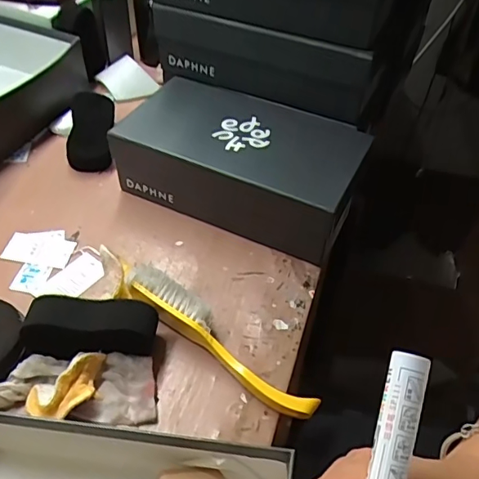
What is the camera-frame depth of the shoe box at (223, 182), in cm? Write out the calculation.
Opposite edges: (112, 128), (344, 217)
Physical size parallel to the image plane ≈ 32.3 cm
Size in the image = √((344 - 112)² + (217 - 128)²) = 248 px
Focal length ≈ 500 px
Depth = focal length · physical size / size in the image = 500 · 32.3 / 248 = 65.1 cm
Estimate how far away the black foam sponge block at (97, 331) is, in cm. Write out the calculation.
Opposite edges: (21, 325), (155, 333)
Physical size parallel to the image plane ≈ 13.3 cm
Size in the image = √((155 - 21)² + (333 - 325)²) = 134 px
Depth = focal length · physical size / size in the image = 500 · 13.3 / 134 = 49.6 cm
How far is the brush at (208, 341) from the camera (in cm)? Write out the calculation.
Opposite edges: (120, 262), (318, 406)
Physical size parallel to the image plane ≈ 25.0 cm
Size in the image = √((318 - 120)² + (406 - 262)²) = 245 px
Depth = focal length · physical size / size in the image = 500 · 25.0 / 245 = 51.0 cm
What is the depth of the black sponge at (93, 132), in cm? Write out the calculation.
Opposite edges: (92, 92), (88, 172)
Physical size parallel to the image plane ≈ 11.6 cm
Size in the image = √((92 - 88)² + (172 - 92)²) = 80 px
Depth = focal length · physical size / size in the image = 500 · 11.6 / 80 = 72.5 cm
